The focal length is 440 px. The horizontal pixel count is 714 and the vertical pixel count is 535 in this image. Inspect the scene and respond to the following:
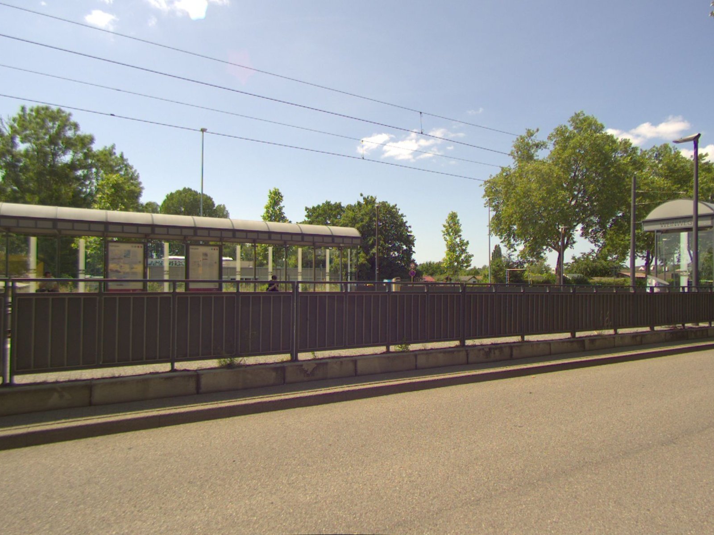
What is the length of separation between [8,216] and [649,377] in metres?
15.9

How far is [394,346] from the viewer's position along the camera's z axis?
20.3 feet

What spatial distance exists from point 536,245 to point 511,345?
41.5 metres

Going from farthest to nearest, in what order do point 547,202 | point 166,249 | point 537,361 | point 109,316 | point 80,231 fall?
point 547,202, point 166,249, point 80,231, point 537,361, point 109,316

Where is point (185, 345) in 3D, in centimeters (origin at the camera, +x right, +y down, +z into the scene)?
(-185, 81, 467)

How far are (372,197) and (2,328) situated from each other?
7106cm

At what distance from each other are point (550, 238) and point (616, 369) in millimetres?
48496

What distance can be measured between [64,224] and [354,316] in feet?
38.3

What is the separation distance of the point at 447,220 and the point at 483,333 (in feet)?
132

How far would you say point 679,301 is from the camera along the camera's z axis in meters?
10.7

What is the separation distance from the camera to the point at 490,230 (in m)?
53.5

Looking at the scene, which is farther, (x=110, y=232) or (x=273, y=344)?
(x=110, y=232)

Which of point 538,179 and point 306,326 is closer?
point 306,326

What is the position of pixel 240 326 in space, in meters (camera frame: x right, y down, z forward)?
(-1.36, 0.65, 5.05)

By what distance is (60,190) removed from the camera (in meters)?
43.3

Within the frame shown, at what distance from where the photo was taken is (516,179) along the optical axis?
44680mm

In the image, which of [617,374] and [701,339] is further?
[701,339]

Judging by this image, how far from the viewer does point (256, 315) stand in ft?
16.9

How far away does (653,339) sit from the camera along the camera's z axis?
9759 millimetres

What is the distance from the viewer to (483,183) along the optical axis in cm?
5313

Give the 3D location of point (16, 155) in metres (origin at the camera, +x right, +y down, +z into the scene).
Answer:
(-29.86, -9.43, 37.63)

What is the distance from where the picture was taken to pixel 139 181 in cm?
4576

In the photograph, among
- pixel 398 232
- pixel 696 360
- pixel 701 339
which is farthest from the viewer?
pixel 398 232
